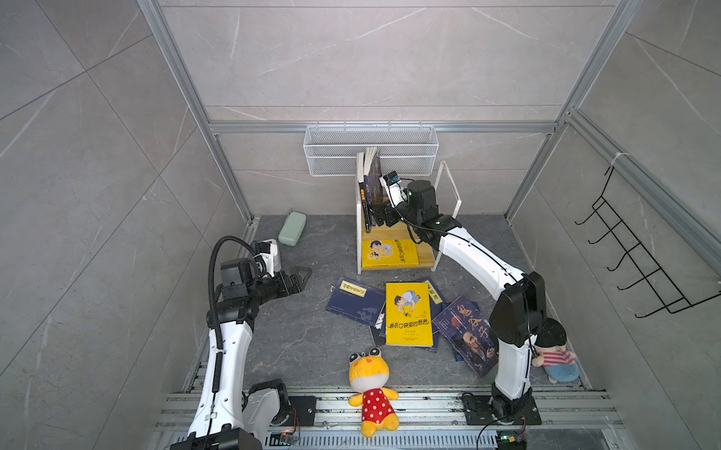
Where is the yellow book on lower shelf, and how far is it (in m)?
(390, 252), 1.046 m
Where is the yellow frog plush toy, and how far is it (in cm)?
(370, 372), 74.3 cm
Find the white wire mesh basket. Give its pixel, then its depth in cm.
(329, 154), 90.4 cm
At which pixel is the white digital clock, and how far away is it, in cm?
(268, 253), 68.8 cm
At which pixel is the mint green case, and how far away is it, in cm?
(291, 232), 113.1 cm
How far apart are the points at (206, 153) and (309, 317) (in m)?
0.69
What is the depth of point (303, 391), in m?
0.81
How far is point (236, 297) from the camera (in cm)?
58.0
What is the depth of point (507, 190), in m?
1.18
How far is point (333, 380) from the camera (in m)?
0.81
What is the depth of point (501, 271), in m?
0.54
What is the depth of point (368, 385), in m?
0.74
